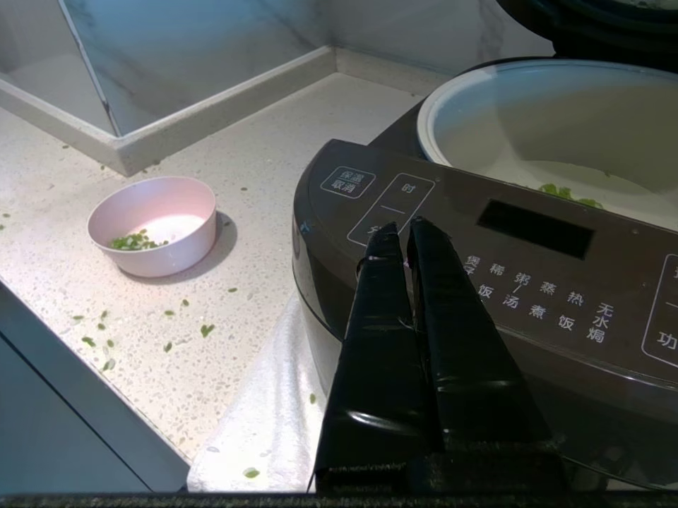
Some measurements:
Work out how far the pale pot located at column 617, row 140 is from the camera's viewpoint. The pale pot located at column 617, row 140 has a depth from the camera of 14.6 inches.
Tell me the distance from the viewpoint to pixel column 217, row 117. Pixel column 217, row 117 is at a depth of 25.8 inches.
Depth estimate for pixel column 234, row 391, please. The z-distance from the camera to pixel column 234, row 391 is 14.0 inches.
